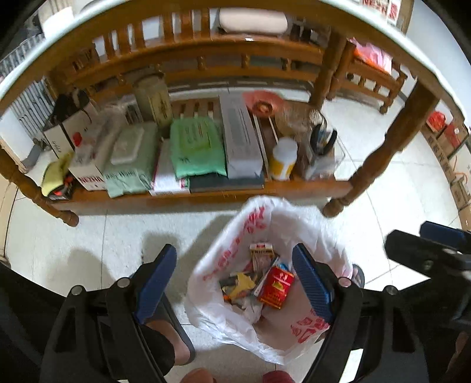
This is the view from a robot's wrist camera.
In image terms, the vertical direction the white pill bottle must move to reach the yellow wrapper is down.
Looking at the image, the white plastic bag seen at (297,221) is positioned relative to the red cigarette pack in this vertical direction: up.
